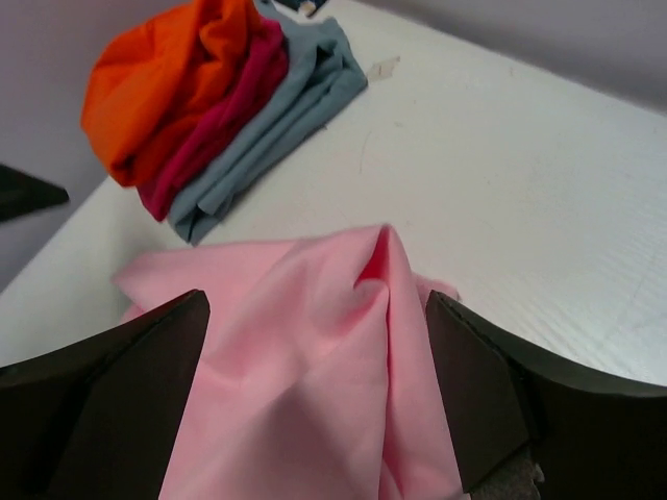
Is pixel (576, 295) farther from the camera than pixel (224, 408), or is it the other way around?
Options: pixel (576, 295) | pixel (224, 408)
=> pixel (224, 408)
i need the depth for pixel (112, 288)
Options: 2034 mm | 423 mm | 928 mm
=> 423 mm
Can you tell if pixel (488, 283) is closer to the camera than pixel (313, 472)?
Options: No | Yes
=> No
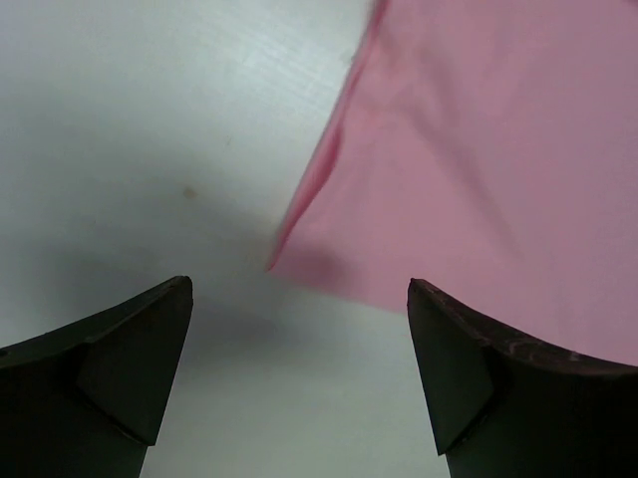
Is pixel (434, 149) farther from the camera than pixel (634, 206), or is it the other way around?
Options: pixel (434, 149) | pixel (634, 206)
=> pixel (634, 206)
i need the depth for pixel (458, 234)
Options: 466 mm | 49 mm | 103 mm | 219 mm
=> 219 mm
Can you tell if pixel (411, 256) is closer to the camera than pixel (16, 156)?
Options: Yes | No
=> No
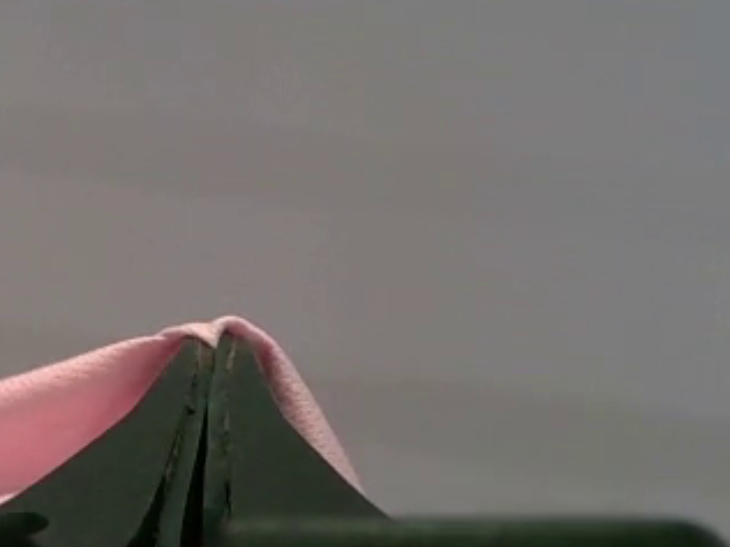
Is pixel (714, 280) farther from the camera than pixel (169, 485), or is it the other way around?
Options: pixel (169, 485) | pixel (714, 280)
=> pixel (714, 280)
i need the depth for pixel (629, 285)
Options: 706 mm | 2605 mm | 1356 mm
=> 706 mm
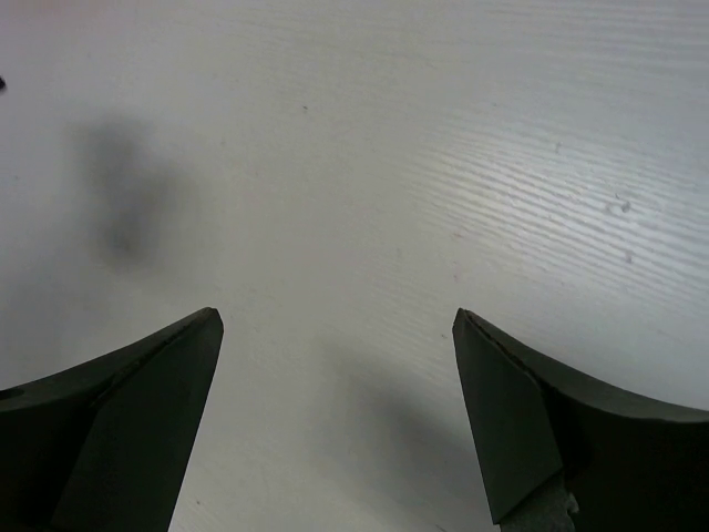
Is pixel (340, 36) farther from the camera than pixel (174, 299), or is it the other way around?
Options: pixel (340, 36) | pixel (174, 299)
=> pixel (174, 299)
i need the depth for pixel (327, 20)
Options: 123 mm | 268 mm | 182 mm
=> 268 mm
